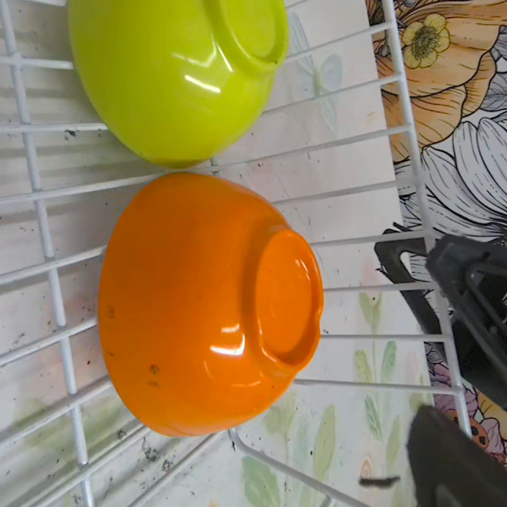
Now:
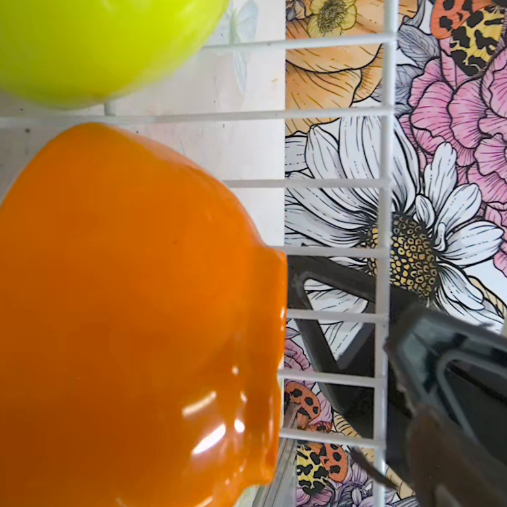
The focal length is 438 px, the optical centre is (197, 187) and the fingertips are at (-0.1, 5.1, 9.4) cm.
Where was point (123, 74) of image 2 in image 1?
[211, 143]
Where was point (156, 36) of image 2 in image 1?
[226, 118]
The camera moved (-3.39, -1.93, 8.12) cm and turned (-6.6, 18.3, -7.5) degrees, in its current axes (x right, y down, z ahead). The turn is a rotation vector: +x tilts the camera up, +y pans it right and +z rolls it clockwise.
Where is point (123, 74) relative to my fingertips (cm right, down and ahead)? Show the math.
Same point in image 1: (211, 143)
Lens distortion: small
With the camera's turn undone = (211, 143) rotated by (6.6, -18.3, 7.5) degrees = (76, 81)
Shift in x = 76 - 123 = -47 px
Pixels from centre = 76 - 197 = -121 px
Depth = (focal length · move right - pixels from centre · move ahead) / shift = (438 · (-3.39) - (-121) · 8.12) / (-47) = (-1484.82 - (-982.52)) / (-47) = -502.3 / (-47) = 10.7 cm
Right of the camera ≈ -1.8 cm
Down from the camera ≈ -2.5 cm
Offset = (right, down, depth) - fingertips = (-1.8, -2.5, 10.7) - (-0.1, 5.1, 9.4) = (-1.7, -7.6, 1.3) cm
Would the fingertips close on that exact spot? no
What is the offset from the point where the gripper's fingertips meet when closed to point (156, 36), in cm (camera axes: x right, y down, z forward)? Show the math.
Same point in image 1: (226, 118)
Lens distortion: small
With the camera's turn undone = (226, 118) rotated by (6.6, -18.3, 7.5) degrees = (96, 57)
Shift in x = 96 - 156 = -60 px
Pixels from centre = 96 - 197 = -101 px
Depth = (focal length · move right - pixels from centre · move ahead) / shift = (438 · (-3.39) - (-101) · 8.12) / (-60) = (-1484.82 - (-820.12)) / (-60) = -664.7 / (-60) = 11.1 cm
Right of the camera ≈ -1.0 cm
Down from the camera ≈ -3.5 cm
Offset = (right, down, depth) - fingertips = (-1.0, -3.5, 11.1) - (-0.1, 5.1, 9.4) = (-0.9, -8.6, 1.7) cm
Would the fingertips close on that exact spot? no
